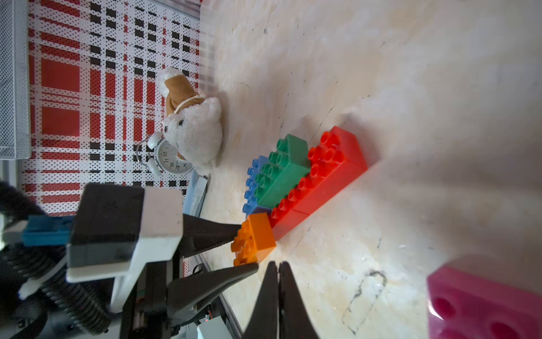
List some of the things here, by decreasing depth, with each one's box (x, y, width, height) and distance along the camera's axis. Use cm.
white plush toy: [158, 68, 64, 107]; 36.0 cm
blue toy block: [242, 156, 29, 61]; 19.1 cm
red toy block: [269, 199, 41, 42]; 17.2 cm
green toy block: [254, 134, 57, 74]; 14.6 cm
red toy block: [288, 126, 80, 88]; 12.3 cm

